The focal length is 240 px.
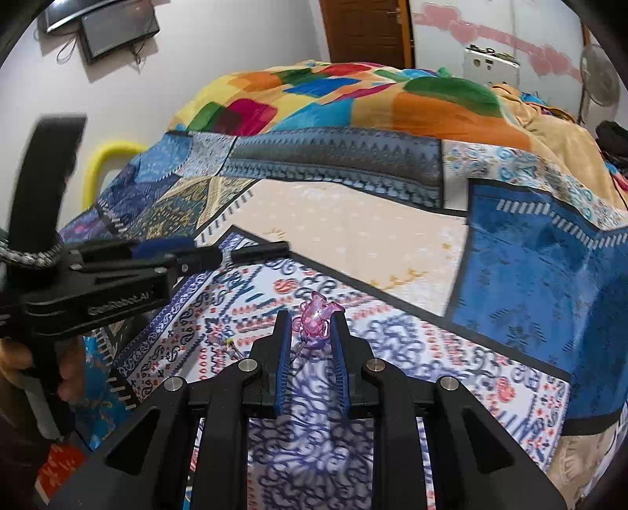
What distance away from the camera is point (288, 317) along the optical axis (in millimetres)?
115

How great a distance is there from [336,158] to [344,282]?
202 millimetres

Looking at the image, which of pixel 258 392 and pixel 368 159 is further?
pixel 368 159

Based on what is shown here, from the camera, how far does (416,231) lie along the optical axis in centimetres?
17.9

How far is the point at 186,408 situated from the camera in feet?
0.198

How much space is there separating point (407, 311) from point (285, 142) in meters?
0.306

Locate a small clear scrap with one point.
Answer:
(227, 342)

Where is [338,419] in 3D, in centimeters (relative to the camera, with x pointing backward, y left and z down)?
(-10.9, -1.7, 8.5)

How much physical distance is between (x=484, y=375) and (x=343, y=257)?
12.9cm

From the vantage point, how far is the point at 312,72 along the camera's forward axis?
1.870ft

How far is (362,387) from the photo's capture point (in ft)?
0.231

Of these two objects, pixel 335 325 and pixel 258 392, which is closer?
pixel 258 392

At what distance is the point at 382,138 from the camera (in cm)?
25.5

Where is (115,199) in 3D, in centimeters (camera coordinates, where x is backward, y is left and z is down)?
(-35.6, 37.7, -11.8)

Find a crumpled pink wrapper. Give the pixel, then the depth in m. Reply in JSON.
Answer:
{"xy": [314, 316], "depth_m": 0.148}

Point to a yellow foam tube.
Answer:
[106, 154]

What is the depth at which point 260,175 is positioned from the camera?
1.267 ft

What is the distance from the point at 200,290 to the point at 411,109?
0.304m

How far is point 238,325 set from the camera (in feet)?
0.513

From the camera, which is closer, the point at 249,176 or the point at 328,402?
the point at 328,402
